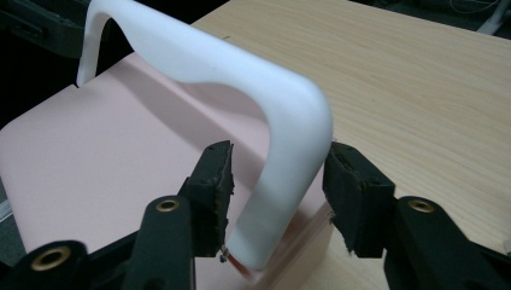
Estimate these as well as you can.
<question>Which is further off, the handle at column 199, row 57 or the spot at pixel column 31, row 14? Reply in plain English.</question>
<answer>It would be the spot at pixel column 31, row 14.</answer>
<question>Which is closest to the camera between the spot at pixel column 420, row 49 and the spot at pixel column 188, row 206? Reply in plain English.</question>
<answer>The spot at pixel column 188, row 206.</answer>
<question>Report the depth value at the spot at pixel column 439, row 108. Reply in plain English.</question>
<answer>Somewhere near 322 millimetres.</answer>
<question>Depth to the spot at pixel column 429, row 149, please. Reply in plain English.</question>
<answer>That's 292 millimetres.</answer>
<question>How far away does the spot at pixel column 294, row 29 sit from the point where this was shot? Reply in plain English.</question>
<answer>Roughly 476 millimetres.</answer>
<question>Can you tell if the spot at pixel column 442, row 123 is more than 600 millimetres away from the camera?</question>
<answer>Nope.</answer>
